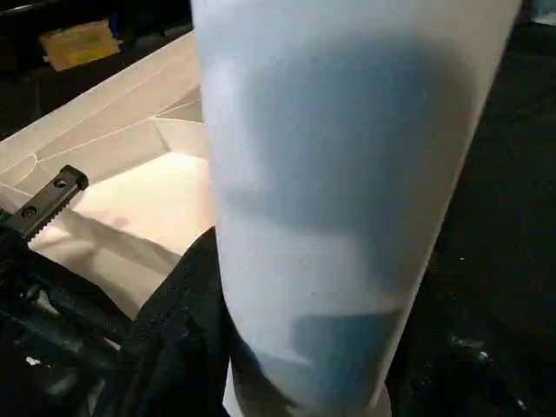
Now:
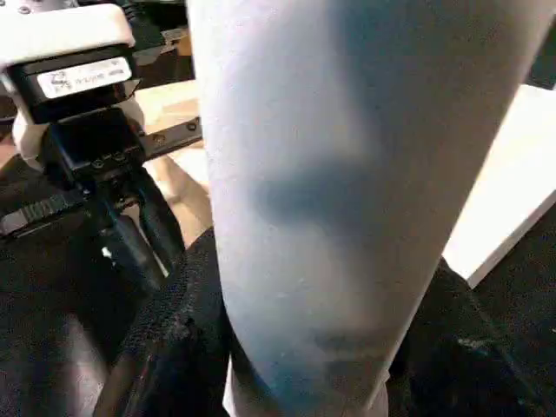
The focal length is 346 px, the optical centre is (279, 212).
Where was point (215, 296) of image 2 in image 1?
on the gripper
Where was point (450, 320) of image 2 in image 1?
on the gripper
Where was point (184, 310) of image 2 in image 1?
on the gripper
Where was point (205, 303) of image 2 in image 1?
on the gripper
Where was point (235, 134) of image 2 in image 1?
moved
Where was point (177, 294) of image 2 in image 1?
on the gripper
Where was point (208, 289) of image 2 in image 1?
on the gripper
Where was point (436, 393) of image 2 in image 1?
on the gripper
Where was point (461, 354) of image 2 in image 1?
on the gripper
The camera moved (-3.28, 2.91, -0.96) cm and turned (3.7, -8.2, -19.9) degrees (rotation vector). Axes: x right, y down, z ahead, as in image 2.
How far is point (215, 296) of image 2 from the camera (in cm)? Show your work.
Match in image 1: it moves with the camera, so can't triangulate
Estimated depth ≈ 7.2 cm
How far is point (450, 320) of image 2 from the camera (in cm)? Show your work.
Match in image 1: it moves with the camera, so can't triangulate
Estimated depth ≈ 6.6 cm
